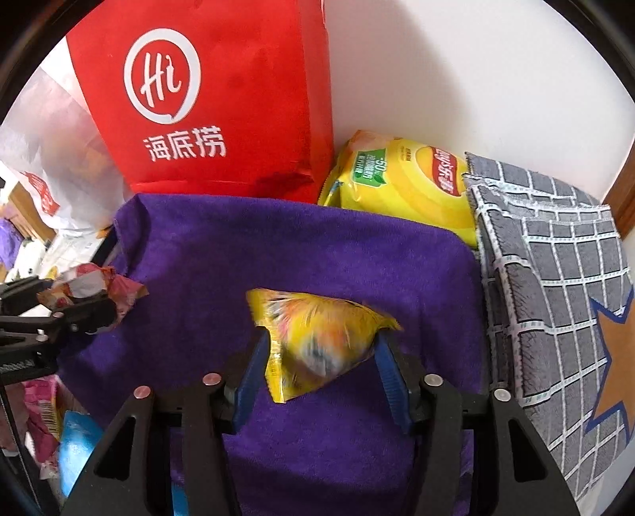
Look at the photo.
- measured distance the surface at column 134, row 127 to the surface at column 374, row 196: 22.3 centimetres
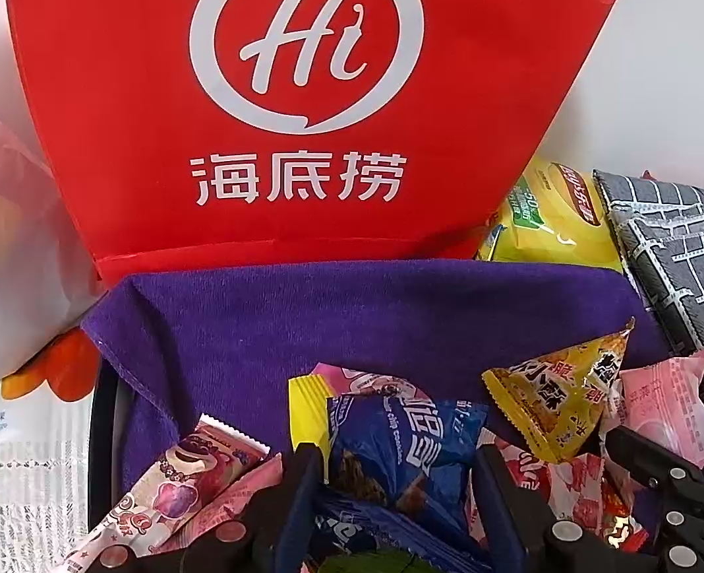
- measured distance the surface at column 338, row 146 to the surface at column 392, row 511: 13.9 centimetres
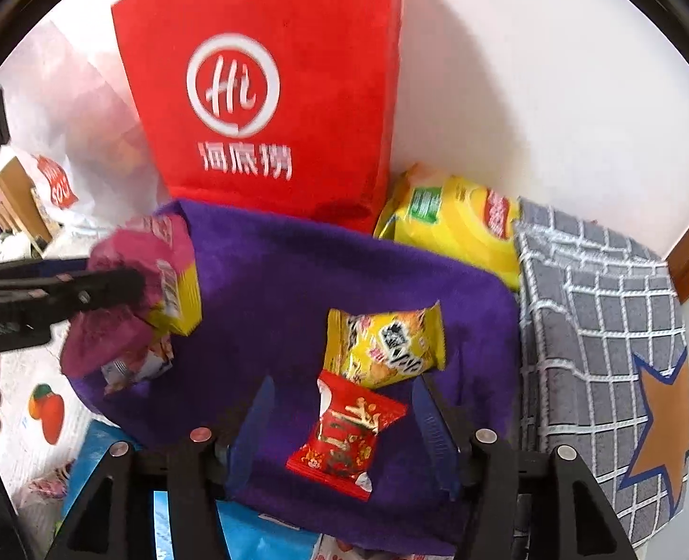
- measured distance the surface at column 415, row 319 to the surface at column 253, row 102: 18.1 centimetres
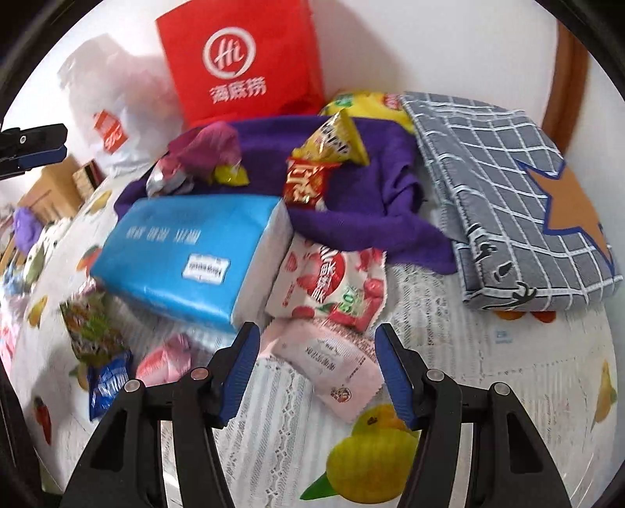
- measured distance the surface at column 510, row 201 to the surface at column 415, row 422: 22.8 centimetres
